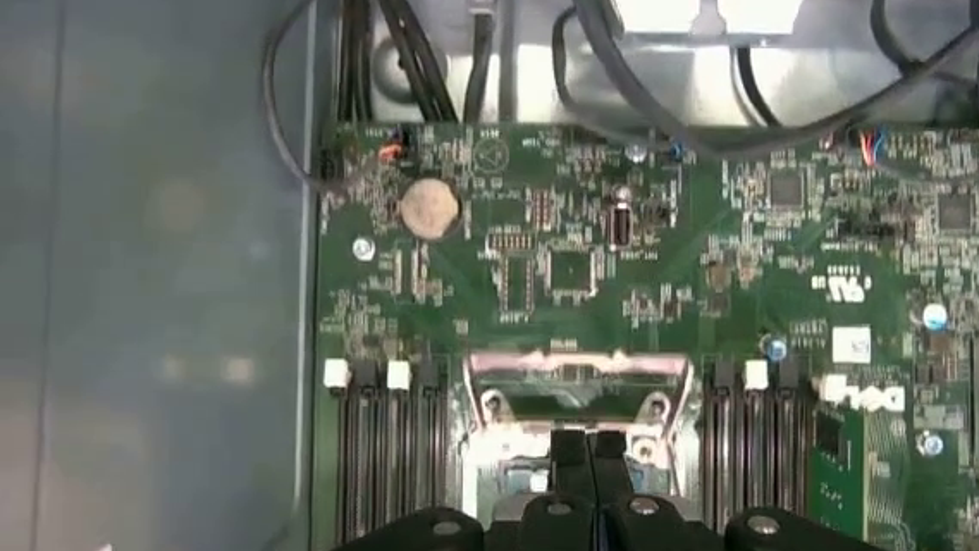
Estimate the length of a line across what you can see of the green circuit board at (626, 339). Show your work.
True size ≈ 22.6 cm
Edge pixels: (317, 328), (973, 353)
Size in the image = sqrt((973 - 317)^2 + (353 - 328)^2) = 656 px
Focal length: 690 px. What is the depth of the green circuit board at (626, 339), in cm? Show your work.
Distance from the camera = focal length * true size / size in the image = 690 * 22.6 / 656 = 23.8 cm
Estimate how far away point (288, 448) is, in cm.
22.2
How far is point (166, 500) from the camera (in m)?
0.15
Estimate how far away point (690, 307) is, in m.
0.23
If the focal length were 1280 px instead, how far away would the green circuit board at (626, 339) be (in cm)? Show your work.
Distance from the camera = focal length * true size / size in the image = 1280 * 22.6 / 656 = 44.1 cm
